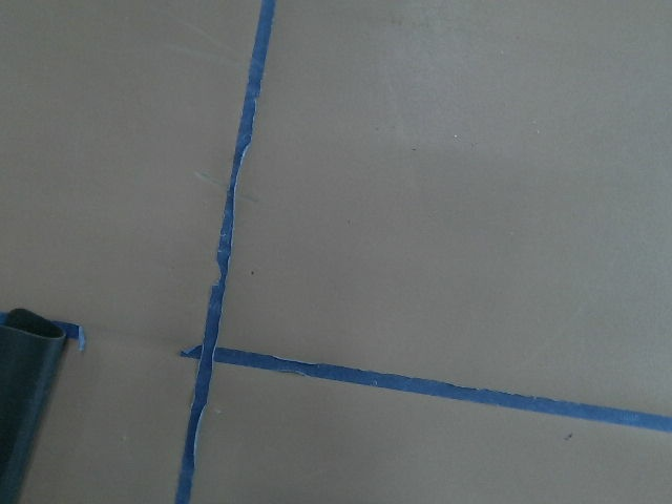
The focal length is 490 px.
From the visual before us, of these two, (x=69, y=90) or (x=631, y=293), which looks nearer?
(x=631, y=293)

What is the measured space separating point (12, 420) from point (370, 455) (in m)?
0.234

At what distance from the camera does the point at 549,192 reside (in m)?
0.326

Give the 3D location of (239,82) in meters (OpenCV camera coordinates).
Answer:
(-0.068, -0.117, 0.337)

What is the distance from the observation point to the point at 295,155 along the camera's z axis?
33.3 cm

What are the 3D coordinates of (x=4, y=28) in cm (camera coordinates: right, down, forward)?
(-23.8, -15.9, 34.5)

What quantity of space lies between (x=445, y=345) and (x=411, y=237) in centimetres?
7.5

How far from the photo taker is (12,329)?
322 mm

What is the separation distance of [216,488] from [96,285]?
0.159 metres

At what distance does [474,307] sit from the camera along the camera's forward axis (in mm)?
323

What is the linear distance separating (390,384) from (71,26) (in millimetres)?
335

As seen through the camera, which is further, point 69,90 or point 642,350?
point 69,90

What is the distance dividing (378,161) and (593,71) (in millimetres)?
159

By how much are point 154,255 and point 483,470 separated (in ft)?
0.859

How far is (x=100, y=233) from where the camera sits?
334 millimetres

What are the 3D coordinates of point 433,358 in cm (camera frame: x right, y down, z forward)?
(6.3, 7.2, 32.2)

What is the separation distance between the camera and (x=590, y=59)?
331mm

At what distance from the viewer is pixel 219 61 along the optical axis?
13.33 inches

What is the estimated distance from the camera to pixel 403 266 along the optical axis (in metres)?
0.326

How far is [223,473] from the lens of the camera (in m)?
0.322
